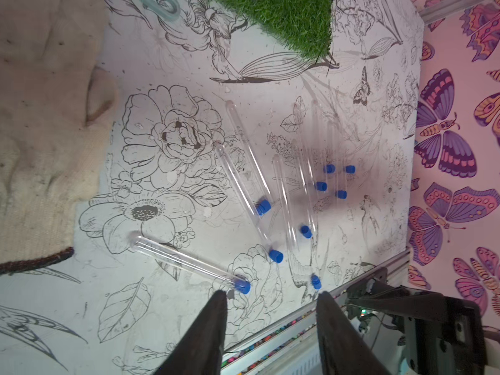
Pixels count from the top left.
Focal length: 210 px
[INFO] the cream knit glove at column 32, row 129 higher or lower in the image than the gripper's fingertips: higher
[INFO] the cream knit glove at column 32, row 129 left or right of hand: left
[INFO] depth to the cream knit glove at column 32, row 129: 15.4 cm
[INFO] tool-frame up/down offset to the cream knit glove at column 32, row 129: up by 5.2 cm
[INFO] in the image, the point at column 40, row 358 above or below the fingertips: below
